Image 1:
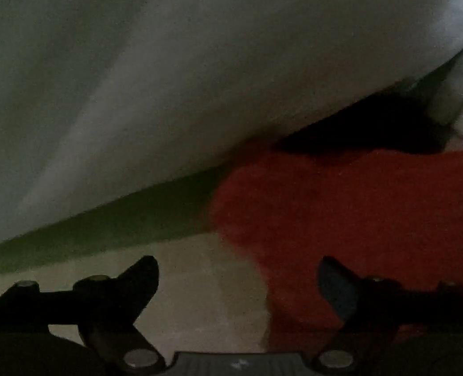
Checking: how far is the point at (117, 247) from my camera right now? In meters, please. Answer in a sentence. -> The z-distance from the camera to the point at (117, 247) is 0.262 m.
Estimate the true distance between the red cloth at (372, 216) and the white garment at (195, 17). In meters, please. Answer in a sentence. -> The estimated distance from the white garment at (195, 17) to the red cloth at (372, 216) is 0.179 m.
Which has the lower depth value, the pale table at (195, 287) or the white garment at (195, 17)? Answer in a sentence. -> Between the pale table at (195, 287) and the white garment at (195, 17), the one more in the foreground is the white garment.
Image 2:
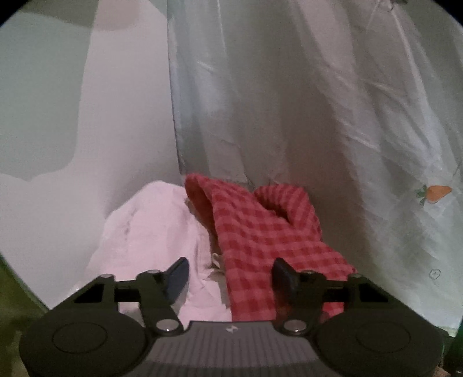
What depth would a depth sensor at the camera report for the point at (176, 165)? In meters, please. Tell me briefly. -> The depth of the point at (176, 165) is 0.416 m.
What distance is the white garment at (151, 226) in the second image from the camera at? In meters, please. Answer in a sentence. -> Looking through the camera, the white garment at (151, 226) in the second image is about 0.212 m away.
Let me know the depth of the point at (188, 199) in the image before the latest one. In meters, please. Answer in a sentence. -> The point at (188, 199) in the image before the latest one sits 0.299 m from the camera.
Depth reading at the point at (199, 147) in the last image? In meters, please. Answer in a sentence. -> The point at (199, 147) in the last image appears at a camera distance of 0.406 m.
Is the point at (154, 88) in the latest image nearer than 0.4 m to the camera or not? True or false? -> true
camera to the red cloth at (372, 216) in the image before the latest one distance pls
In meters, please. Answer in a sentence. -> Along the camera's viewing axis, the red cloth at (372, 216) in the image before the latest one is 0.226 m out.
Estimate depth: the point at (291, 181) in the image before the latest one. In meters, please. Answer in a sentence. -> The point at (291, 181) in the image before the latest one lies at roughly 0.224 m from the camera.
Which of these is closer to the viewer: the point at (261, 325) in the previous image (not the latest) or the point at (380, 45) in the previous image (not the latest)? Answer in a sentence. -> Comparing the point at (261, 325) in the previous image (not the latest) and the point at (380, 45) in the previous image (not the latest), the smaller distance from the camera belongs to the point at (380, 45) in the previous image (not the latest).
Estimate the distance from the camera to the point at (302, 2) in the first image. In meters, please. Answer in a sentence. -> Seen from the camera, the point at (302, 2) in the first image lies at a depth of 0.144 m.
